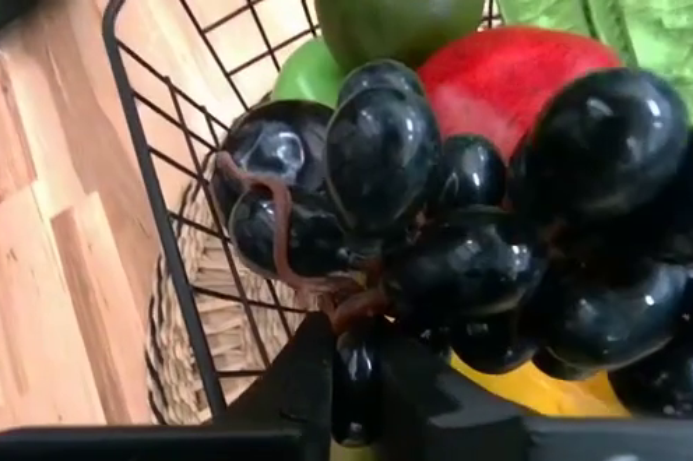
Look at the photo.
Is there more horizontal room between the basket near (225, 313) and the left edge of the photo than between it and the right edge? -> No
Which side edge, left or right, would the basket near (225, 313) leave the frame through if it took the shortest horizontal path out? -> Left
